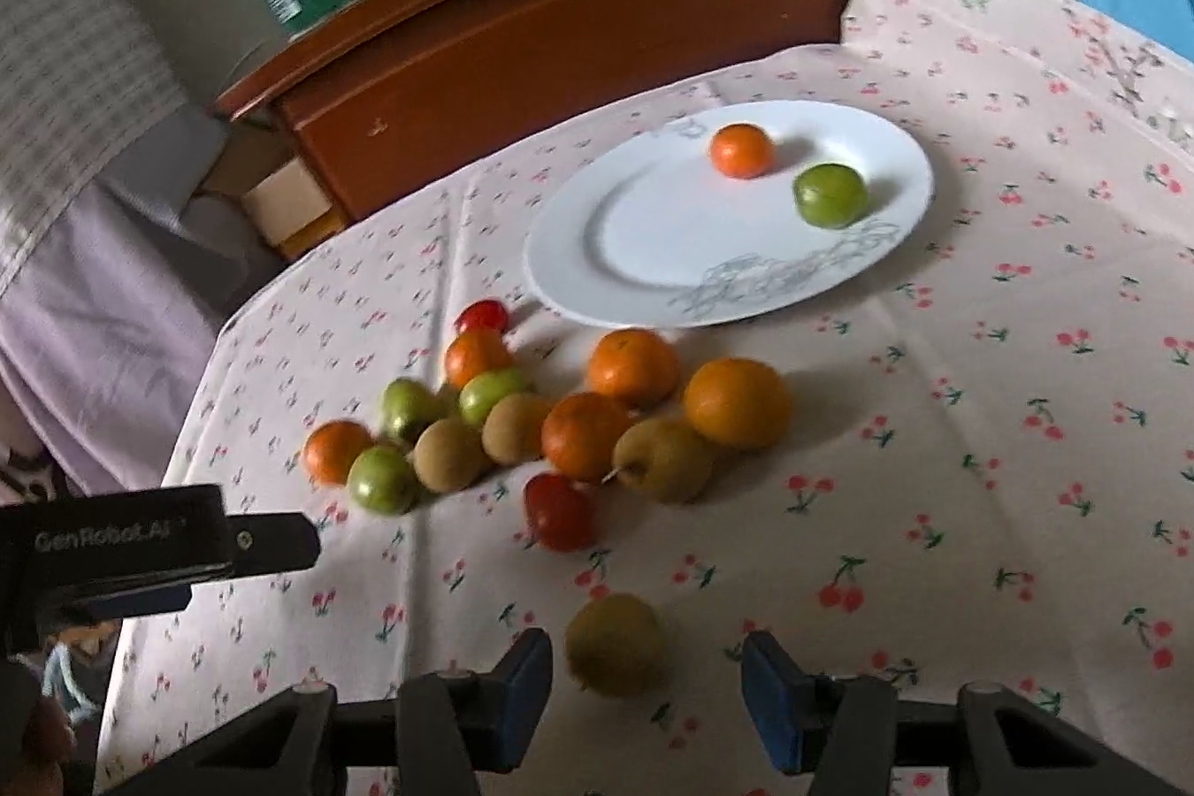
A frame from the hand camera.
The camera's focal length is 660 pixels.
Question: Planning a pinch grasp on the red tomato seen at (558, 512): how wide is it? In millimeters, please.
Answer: 23 mm

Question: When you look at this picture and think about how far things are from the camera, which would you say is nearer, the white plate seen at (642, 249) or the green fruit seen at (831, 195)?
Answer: the green fruit

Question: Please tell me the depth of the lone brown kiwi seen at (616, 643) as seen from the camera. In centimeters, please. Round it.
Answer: 17 cm

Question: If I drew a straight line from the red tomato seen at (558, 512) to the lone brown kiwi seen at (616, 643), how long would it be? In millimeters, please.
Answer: 58 mm

